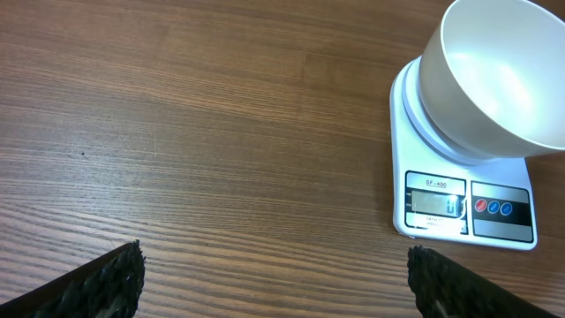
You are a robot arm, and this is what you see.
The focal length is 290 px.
[INFO] gripper approach offset of the scale at x=463, y=199 (m): 0.17
[INFO] side shift to align with the scale at x=463, y=199 (m; use signs: + is right): 0.18
